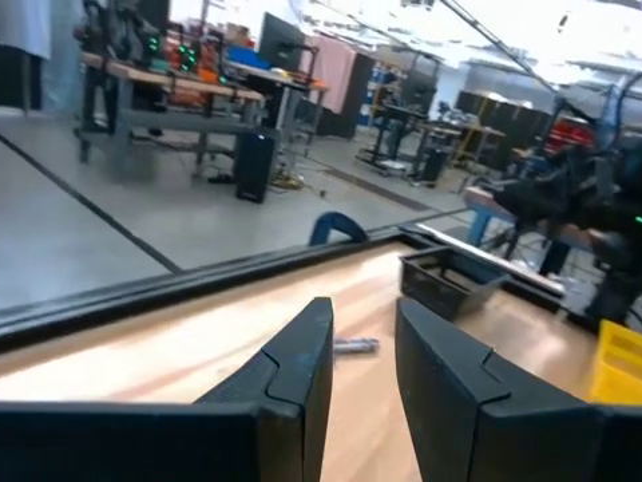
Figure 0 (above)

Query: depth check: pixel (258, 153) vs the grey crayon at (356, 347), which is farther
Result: Farther: pixel (258, 153)
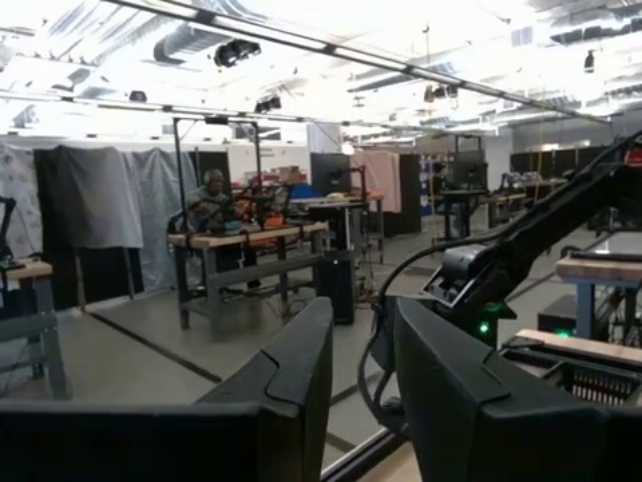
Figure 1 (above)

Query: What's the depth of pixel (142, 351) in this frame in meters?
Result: It's 3.61 metres away.
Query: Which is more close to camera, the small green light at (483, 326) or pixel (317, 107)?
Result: the small green light at (483, 326)
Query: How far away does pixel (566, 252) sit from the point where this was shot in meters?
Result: The depth is 1.78 metres.
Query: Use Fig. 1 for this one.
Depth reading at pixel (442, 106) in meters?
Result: It's 5.69 metres away.
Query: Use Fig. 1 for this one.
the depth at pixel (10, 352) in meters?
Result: Around 2.96 metres.
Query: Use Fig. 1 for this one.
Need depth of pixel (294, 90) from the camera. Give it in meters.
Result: Around 5.62 metres.
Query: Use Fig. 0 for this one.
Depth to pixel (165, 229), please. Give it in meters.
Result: That's 2.88 metres.
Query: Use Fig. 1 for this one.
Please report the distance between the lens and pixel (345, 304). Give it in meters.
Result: Approximately 3.96 metres.
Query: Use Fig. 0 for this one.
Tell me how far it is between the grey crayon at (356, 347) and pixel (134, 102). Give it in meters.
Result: Somewhere around 3.58 metres.
